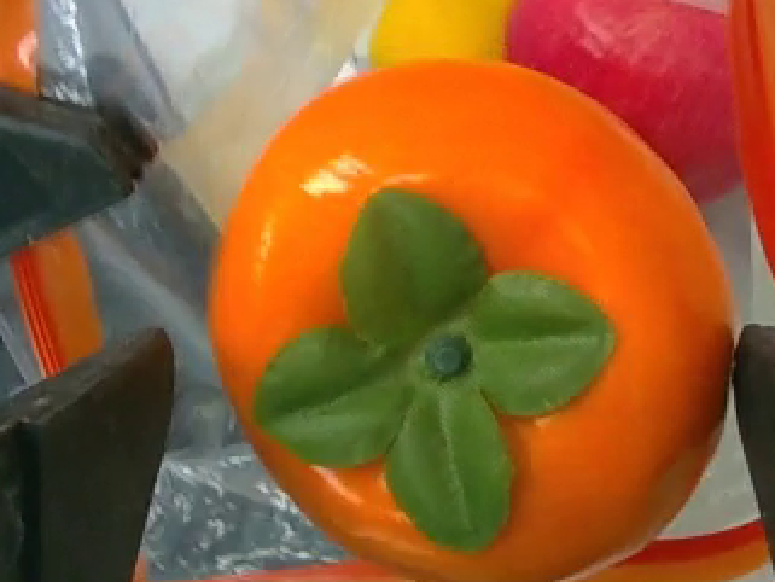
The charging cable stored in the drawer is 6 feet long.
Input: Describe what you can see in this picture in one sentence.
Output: A shiny orange artificial persimmon with green leaves sits between dark gripper fingers, with clear plastic packaging and yellow and pinkish-red objects behind it.
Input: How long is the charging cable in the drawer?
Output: 6 feet
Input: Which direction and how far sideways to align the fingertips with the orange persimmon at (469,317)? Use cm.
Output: 0.3 to the right
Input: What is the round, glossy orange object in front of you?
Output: A toy persimmon
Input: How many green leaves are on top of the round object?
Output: There are four green leaves.
